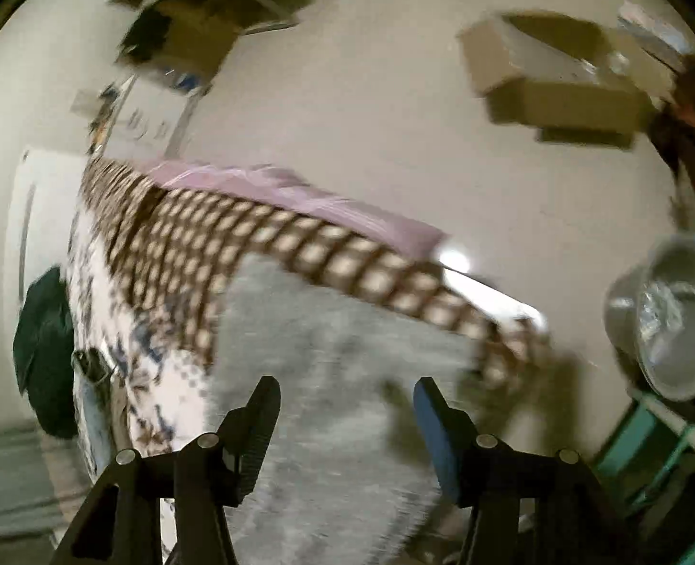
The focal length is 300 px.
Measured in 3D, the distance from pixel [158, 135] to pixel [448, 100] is 177.9 cm.
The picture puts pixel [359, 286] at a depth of 28.0 cm.
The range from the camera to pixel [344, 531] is 24.0 cm.
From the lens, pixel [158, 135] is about 145.6 cm away.
